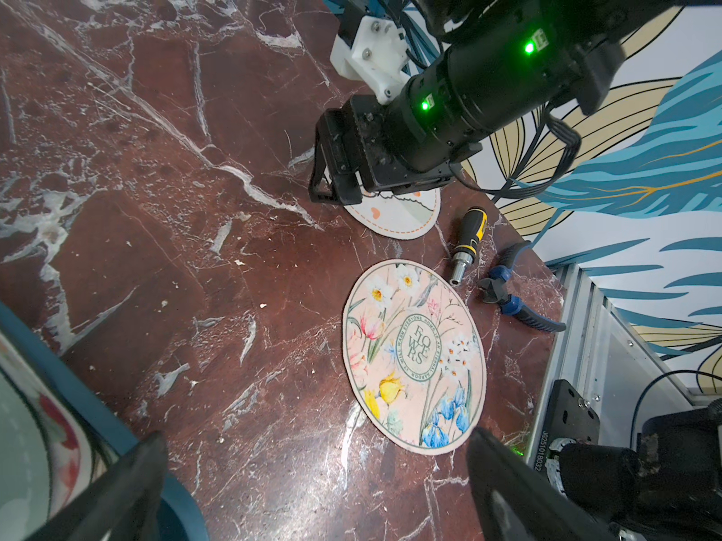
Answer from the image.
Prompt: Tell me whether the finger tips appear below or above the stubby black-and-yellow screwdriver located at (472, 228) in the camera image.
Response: below

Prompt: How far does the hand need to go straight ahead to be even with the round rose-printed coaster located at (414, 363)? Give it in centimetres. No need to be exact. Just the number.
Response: 17

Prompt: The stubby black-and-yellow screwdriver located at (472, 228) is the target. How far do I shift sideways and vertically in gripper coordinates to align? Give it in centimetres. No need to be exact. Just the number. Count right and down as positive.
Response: (19, 4)

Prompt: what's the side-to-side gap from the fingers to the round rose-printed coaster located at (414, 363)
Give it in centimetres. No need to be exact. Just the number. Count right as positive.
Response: 10

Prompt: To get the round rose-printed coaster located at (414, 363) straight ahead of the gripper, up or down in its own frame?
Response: down

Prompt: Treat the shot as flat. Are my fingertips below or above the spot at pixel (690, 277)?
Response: below

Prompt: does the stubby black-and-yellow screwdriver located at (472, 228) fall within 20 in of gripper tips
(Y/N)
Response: Y

